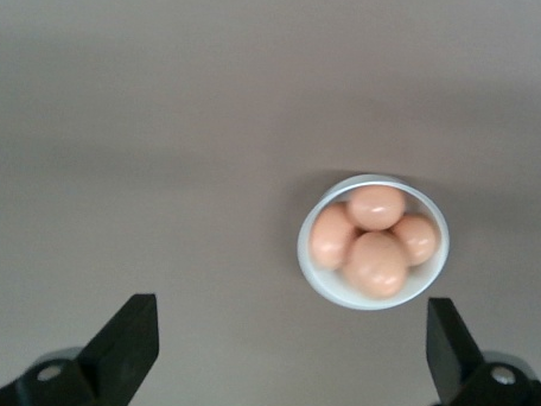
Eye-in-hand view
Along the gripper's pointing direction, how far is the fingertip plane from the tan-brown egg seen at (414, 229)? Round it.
approximately 21 centimeters
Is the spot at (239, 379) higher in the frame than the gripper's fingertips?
no
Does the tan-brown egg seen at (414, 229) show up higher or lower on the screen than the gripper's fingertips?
higher
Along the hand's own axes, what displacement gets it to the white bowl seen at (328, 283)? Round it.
right by 1 centimeter, down by 9 centimeters, forward by 22 centimeters
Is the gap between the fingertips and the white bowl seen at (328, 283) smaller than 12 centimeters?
no
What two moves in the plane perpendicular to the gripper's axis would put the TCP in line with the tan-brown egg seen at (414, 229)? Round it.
right by 8 centimeters, down by 4 centimeters
